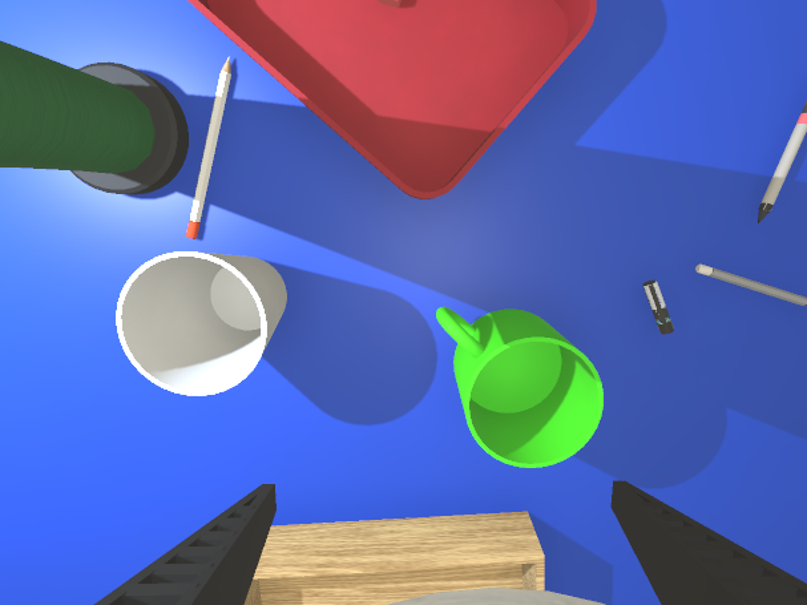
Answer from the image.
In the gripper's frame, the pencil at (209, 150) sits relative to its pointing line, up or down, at 5.0 in up.
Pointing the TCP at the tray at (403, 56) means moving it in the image up.
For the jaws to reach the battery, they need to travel 7.3 in right, 0.3 in up and 8.7 in forward.
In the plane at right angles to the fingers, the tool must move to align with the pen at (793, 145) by 10.9 in right and 5.2 in up.
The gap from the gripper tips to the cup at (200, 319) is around 10.5 in.
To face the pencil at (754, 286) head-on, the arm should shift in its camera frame up.
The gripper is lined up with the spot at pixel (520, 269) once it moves 3.0 in right and 1.5 in up.
